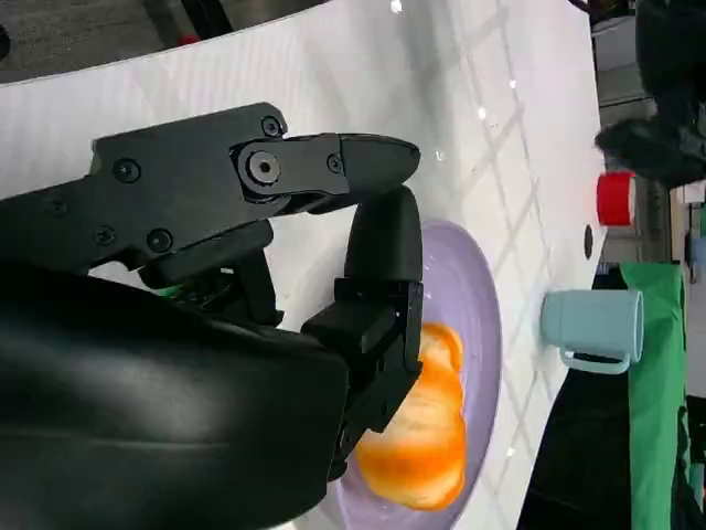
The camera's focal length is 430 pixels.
Is the plate near x=471, y=299 or the bread near x=425, y=446 the nearer one? Return JSON.
Answer: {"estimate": "bread"}
Is the surface at x=34, y=120 or the surface at x=126, y=445 the nearer one? Return JSON.
Answer: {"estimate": "surface at x=126, y=445"}
Is the surface at x=585, y=390 or the surface at x=50, y=151 the nearer one? Return JSON.
Answer: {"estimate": "surface at x=50, y=151"}
Is the surface at x=23, y=147 or the surface at x=665, y=285 the nearer one? Return JSON.
Answer: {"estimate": "surface at x=23, y=147"}
Where along the depth axis is the surface at x=43, y=113, counting from the camera (centimetres)? Return JSON.
Answer: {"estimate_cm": 15.0}
